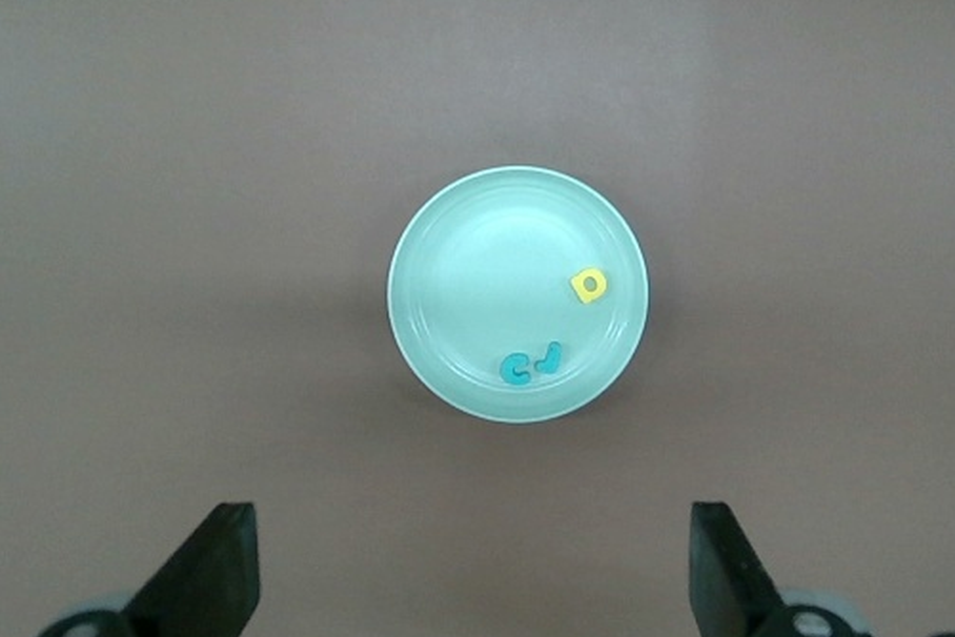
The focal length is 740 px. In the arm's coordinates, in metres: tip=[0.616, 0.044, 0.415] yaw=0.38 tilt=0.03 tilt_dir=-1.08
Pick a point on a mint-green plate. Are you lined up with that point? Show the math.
Mint-green plate: at (488, 258)
Spot straight below the gripper: (507, 253)
Offset right in the image ≈ -0.015 m
Offset up in the image ≈ -0.004 m
Image right, in the arm's axes = (cos(yaw), sin(yaw)) = (cos(0.38), sin(0.38)) = (0.929, 0.371)
Image up, in the arm's axes = (-sin(yaw), cos(yaw)) = (-0.371, 0.929)
Move = offset right * image right + offset up * image up = -0.015 * (0.929, 0.371) + (-0.004) * (-0.371, 0.929) = (-0.012, -0.009) m
Target = tip + move = (0.616, 0.044) + (-0.012, -0.009) = (0.604, 0.035) m
Distance to move = sqrt((-0.012)^2 + (-0.009)^2) = 0.015 m
Lined up (within 0.02 m)? 0.015 < 0.02, so yes
